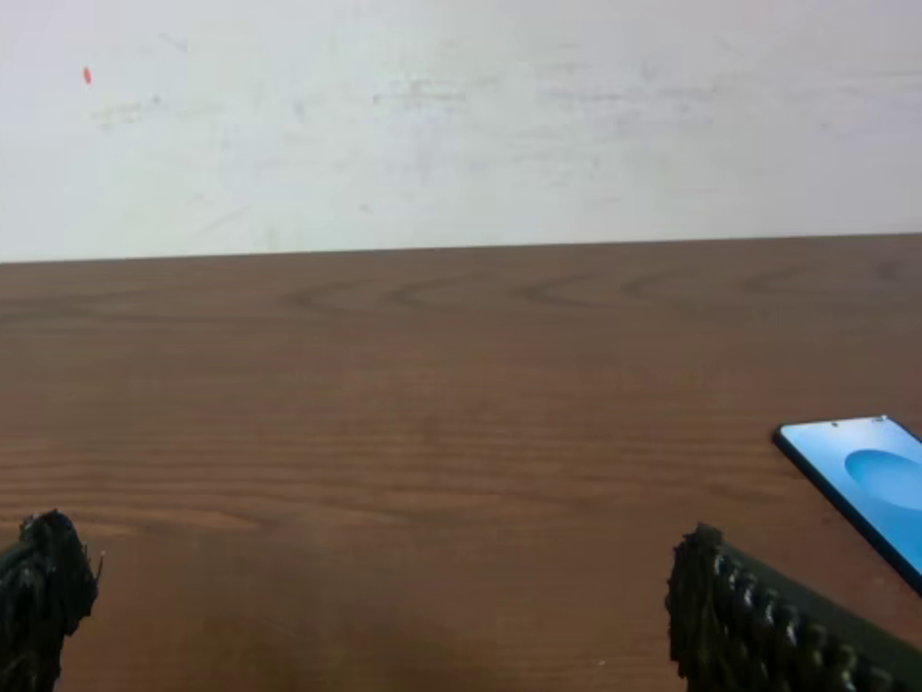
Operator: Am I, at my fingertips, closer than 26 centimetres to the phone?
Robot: no
